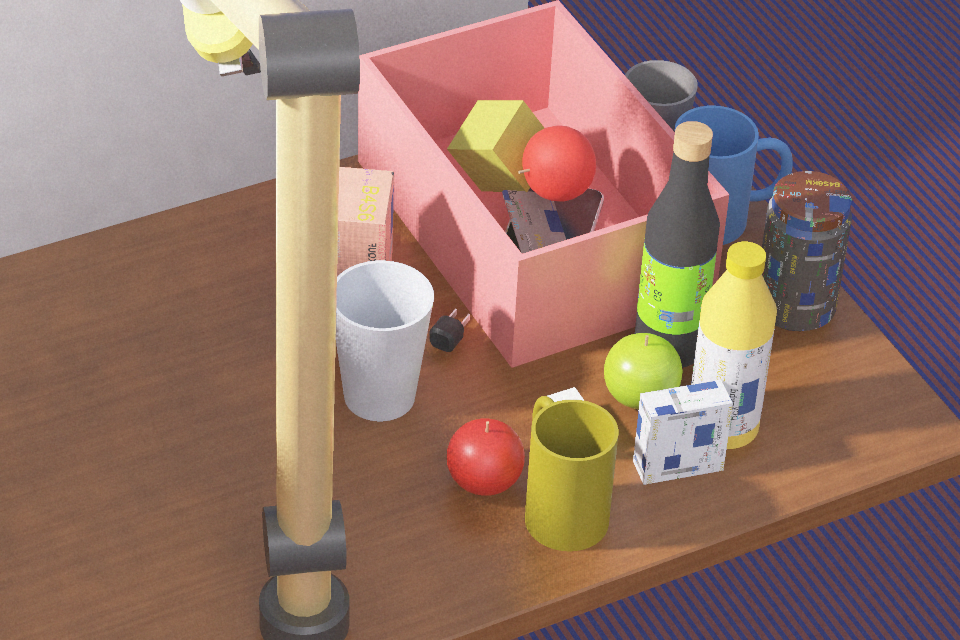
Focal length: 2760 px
Query: Is the mug at <570, 473>'s width under 3.2 centimeters?
A) No B) Yes
Result: A
Query: Check whether the width of the box at <682, 431> is under 3 centimeters.
A) No B) Yes
Result: A
Query: What is the distance between the cup at <381, 336> and the box at <682, 431>, measured point to point?
A) 117 centimeters B) 70 centimeters C) 42 centimeters D) 25 centimeters
Result: D
Query: the depth at the box at <682, 431>?
A) 220 centimeters B) 111 centimeters
Result: A
Query: How far is the bottle at <738, 338> away from the mug at <570, 473>?
A) 10 centimeters B) 6 centimeters C) 33 centimeters D) 18 centimeters
Result: D
Query: How far is the cup at <381, 336> from me, looking through this camera?
A) 414 centimeters B) 219 centimeters C) 116 centimeters D) 784 centimeters
Result: B
Query: What is the maximum extent of the mug at <570, 473>?
A) 7 centimeters B) 12 centimeters
Result: B
